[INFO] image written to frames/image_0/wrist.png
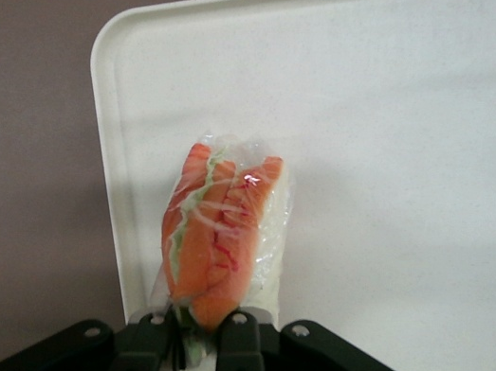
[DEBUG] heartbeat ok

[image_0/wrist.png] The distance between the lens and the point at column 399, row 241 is 23.3 centimeters.
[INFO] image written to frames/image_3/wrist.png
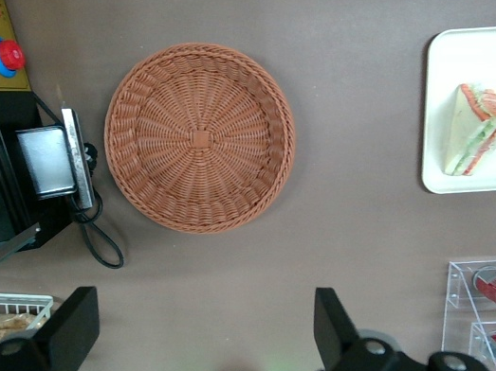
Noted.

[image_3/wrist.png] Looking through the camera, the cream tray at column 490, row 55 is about 58.4 centimeters away.
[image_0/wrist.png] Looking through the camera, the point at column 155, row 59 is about 22.9 centimeters away.
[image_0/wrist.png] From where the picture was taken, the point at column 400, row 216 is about 23.1 centimeters away.
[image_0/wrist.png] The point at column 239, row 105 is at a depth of 22.9 centimeters.
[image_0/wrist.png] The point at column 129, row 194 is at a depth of 24.5 centimeters.
